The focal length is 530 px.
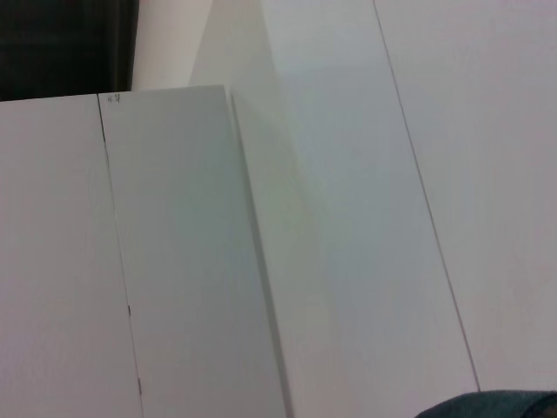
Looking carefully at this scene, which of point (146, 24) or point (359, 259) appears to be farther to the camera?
point (146, 24)

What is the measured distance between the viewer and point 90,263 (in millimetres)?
1456

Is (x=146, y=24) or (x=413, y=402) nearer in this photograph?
(x=413, y=402)

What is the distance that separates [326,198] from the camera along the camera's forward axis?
992mm

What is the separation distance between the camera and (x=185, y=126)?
1.589 metres

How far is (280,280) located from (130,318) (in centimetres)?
42.6

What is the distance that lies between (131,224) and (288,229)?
0.489 meters

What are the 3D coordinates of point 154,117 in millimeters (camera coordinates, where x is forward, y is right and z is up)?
(1581, -388, 280)

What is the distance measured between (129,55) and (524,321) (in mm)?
3377

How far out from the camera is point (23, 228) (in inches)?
56.92

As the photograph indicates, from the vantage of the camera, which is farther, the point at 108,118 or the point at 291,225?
the point at 108,118

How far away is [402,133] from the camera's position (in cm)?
74.8

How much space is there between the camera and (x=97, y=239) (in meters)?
1.474

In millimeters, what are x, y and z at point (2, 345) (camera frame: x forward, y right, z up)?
(1373, -728, -347)

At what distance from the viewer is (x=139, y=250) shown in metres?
1.485

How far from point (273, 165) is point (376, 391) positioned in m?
0.635

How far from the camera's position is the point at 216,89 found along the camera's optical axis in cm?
163.4
